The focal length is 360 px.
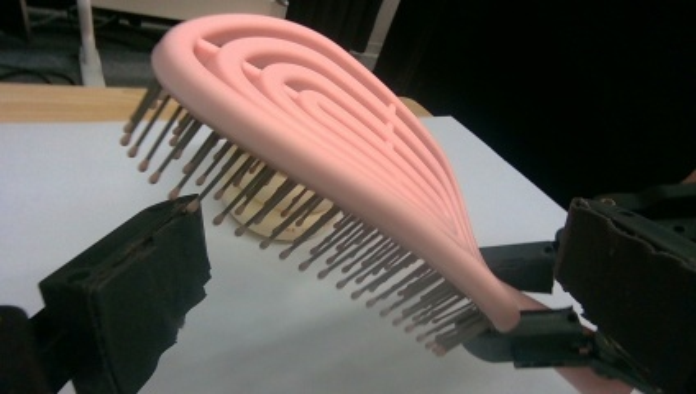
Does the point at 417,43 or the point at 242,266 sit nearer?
the point at 242,266

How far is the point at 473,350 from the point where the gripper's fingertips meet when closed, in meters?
0.06

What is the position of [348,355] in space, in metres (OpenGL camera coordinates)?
(0.000, -0.105, -0.236)

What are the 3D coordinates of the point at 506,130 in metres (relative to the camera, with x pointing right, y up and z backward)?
(0.519, 0.220, -1.165)

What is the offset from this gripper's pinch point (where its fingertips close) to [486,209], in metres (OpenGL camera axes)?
(0.160, -0.007, -0.323)

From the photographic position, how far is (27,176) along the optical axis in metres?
0.25

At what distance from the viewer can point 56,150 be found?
0.28m

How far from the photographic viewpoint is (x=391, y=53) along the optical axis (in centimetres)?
140.3

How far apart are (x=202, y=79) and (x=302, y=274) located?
232 millimetres

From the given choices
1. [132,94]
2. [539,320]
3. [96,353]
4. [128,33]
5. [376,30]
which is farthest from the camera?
[376,30]

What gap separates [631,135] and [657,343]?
3.645 feet

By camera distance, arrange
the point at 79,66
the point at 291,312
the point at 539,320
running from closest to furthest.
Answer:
the point at 539,320
the point at 291,312
the point at 79,66

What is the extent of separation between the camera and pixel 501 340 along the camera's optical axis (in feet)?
0.34

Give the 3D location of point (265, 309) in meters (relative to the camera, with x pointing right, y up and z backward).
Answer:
(-0.056, -0.075, -0.240)

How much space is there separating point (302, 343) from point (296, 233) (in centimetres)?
8.2

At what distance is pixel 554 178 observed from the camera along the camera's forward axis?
1115 mm

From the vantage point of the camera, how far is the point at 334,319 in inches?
9.93

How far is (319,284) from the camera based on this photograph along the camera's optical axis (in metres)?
0.27

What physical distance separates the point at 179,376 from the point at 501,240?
1.106 ft

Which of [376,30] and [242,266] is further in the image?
[376,30]

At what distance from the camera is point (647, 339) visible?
0.08 meters

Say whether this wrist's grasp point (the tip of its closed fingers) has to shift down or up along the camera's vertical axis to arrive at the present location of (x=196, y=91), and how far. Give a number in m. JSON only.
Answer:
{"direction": "up", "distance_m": 0.024}

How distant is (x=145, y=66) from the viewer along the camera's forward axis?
1582 millimetres

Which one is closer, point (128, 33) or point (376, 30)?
point (128, 33)

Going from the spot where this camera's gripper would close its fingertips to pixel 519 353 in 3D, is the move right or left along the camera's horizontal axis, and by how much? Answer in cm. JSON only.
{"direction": "right", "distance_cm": 4.3}

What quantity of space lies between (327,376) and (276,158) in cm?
20.6

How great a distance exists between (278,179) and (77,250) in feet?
0.44
